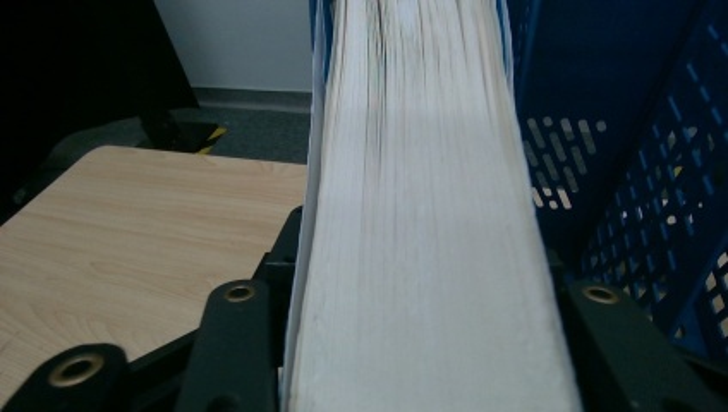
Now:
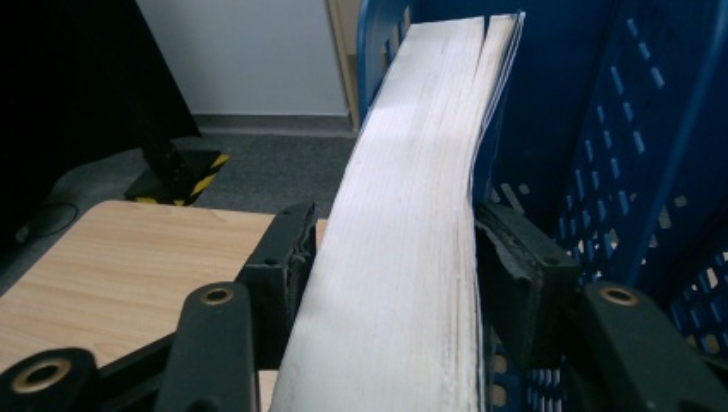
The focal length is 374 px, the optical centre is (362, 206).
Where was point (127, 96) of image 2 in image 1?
[127, 63]
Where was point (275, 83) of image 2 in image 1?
[274, 58]
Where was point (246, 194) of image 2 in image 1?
hidden
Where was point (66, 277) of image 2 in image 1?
[64, 208]
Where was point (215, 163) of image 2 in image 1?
[212, 136]
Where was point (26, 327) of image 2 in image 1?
[27, 248]
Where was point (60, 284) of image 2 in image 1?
[59, 214]
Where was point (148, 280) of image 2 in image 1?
[141, 213]
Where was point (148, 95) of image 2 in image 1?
[148, 63]
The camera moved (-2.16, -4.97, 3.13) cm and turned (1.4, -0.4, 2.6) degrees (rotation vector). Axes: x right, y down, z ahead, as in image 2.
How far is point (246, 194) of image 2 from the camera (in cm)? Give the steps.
Match in image 1: hidden, so can't triangulate
Estimated depth: about 138.0 cm
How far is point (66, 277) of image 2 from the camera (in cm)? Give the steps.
Match in image 1: (64, 208)
Lens distortion: small
Without the rotation = (64, 208) rotated by (-1.4, 0.4, -2.6) degrees = (69, 231)
Shift in y = 231 - 277 = -46 px
Pixels from centre = 231 - 206 = 25 px
Depth = (focal length * move down - pixels from centre * move ahead) / shift = (374 * (-4.97) - 25 * 3.13) / (-46) = (-1858.78 - 78.25) / (-46) = -1937.03 / (-46) = 42.1 cm
